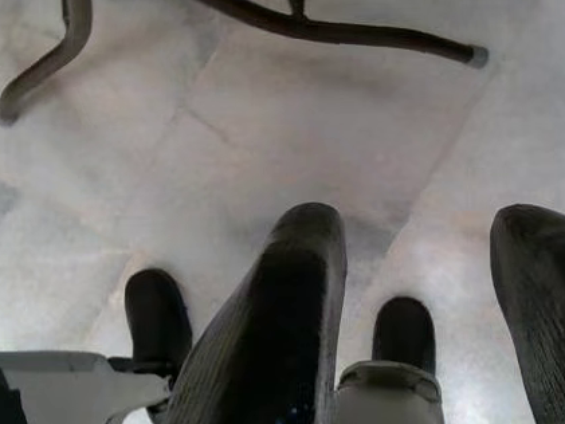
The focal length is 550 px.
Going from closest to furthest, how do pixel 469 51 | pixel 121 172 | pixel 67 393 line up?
pixel 67 393, pixel 469 51, pixel 121 172

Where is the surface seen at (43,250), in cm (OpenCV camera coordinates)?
(-31.0, 4.9, 74.4)

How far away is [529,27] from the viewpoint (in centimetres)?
63.7

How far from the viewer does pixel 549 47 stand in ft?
2.07

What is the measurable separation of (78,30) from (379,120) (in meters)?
0.35

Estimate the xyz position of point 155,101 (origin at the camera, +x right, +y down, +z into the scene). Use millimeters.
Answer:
(-166, -146, 725)

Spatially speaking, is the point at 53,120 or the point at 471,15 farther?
the point at 53,120

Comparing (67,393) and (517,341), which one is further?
(67,393)

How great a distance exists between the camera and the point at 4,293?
2.467 feet

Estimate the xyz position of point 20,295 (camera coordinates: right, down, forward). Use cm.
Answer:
(-33.8, 10.8, 74.6)

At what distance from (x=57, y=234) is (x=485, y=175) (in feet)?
1.82

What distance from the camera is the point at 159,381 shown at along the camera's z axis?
55.8 centimetres

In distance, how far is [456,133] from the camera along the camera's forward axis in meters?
0.65

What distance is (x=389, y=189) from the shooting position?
25.85 inches

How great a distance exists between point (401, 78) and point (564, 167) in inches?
8.90

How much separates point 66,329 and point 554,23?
730mm

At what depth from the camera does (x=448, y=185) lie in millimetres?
643

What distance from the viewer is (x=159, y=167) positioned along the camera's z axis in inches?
28.27

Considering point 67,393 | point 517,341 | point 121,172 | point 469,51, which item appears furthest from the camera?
point 121,172

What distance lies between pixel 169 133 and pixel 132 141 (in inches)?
2.04

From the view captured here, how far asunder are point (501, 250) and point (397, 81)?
605mm

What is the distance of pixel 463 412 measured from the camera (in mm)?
618

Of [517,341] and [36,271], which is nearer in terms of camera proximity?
[517,341]
